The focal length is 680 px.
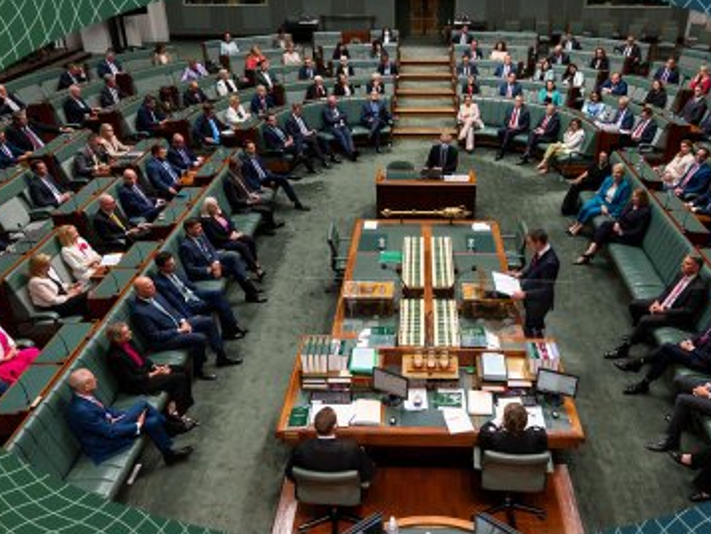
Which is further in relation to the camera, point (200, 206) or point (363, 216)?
point (363, 216)

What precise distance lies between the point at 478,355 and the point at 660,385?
2.10 metres

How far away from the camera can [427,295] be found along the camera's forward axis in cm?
695

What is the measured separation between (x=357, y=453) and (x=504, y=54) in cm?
1365

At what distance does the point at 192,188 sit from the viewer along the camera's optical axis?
939 cm

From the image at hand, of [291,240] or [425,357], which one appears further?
[291,240]

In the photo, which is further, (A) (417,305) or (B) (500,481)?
(A) (417,305)

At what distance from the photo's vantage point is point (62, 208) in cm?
842

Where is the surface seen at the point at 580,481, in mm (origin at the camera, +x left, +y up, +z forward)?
(-1826, -1738, 5398)

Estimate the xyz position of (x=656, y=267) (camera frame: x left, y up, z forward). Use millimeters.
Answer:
(-3606, -13, 7882)

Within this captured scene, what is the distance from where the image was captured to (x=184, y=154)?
1084 cm

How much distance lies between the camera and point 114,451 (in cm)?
536

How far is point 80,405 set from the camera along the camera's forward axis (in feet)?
16.7

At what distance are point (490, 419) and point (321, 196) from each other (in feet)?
22.9

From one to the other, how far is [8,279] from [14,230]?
2.32m

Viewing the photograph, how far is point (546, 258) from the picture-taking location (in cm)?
686

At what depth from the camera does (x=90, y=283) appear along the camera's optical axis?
7326 mm

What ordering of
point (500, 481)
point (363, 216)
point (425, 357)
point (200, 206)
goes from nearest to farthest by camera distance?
point (500, 481)
point (425, 357)
point (200, 206)
point (363, 216)

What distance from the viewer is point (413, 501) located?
5213mm

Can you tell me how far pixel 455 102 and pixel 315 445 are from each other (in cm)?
1191

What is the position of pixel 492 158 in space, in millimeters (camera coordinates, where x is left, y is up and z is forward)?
(-2692, 2125, 13093)

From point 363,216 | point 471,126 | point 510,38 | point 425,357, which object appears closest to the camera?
point 425,357

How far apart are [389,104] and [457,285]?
7854mm
